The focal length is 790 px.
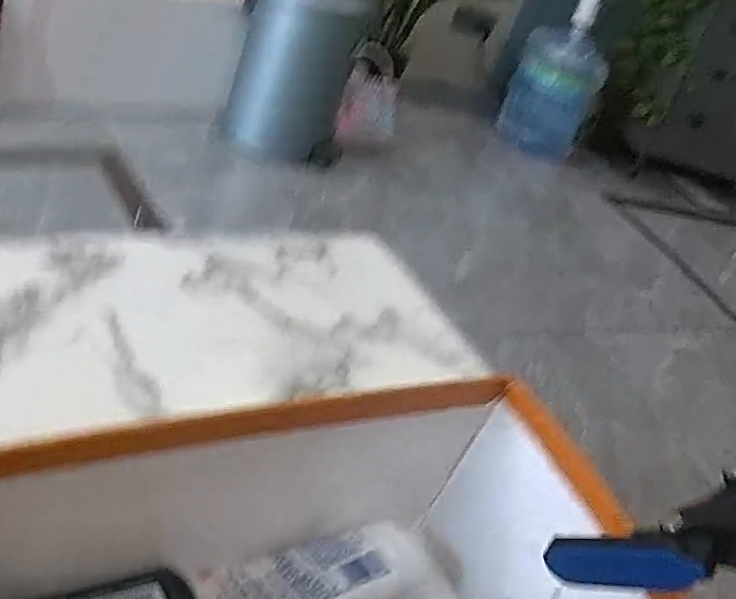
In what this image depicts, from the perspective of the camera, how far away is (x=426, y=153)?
2.154 metres

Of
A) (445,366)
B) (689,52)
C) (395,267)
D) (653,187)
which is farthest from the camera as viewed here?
(653,187)

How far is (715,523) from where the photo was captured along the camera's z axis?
206 millimetres

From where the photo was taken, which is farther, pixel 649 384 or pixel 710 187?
pixel 710 187

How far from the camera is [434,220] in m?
1.795

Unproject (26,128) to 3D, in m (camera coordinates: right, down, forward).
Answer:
(-0.695, -0.389, 1.535)

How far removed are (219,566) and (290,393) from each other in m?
0.154

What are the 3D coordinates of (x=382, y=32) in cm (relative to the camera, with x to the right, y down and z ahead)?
(6.1, -71.7, 203.0)

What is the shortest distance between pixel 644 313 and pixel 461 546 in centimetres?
160.2

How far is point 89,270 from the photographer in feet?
1.672

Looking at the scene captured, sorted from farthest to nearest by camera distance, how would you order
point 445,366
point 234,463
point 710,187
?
point 710,187 → point 445,366 → point 234,463

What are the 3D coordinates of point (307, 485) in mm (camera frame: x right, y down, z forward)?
(-26, 80, 333)

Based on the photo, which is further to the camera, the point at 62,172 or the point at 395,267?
the point at 62,172

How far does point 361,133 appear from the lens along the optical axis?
75.63 inches

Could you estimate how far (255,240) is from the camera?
61.6 centimetres

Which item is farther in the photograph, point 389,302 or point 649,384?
point 649,384

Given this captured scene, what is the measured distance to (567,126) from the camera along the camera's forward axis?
99.40 inches

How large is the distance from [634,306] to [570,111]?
88.3 cm

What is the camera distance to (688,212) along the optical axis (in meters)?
2.802

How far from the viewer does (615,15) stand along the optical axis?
2533 millimetres

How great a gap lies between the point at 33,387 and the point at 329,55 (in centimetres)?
137.2

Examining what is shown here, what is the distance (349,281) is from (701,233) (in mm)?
2411

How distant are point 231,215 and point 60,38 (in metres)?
0.558
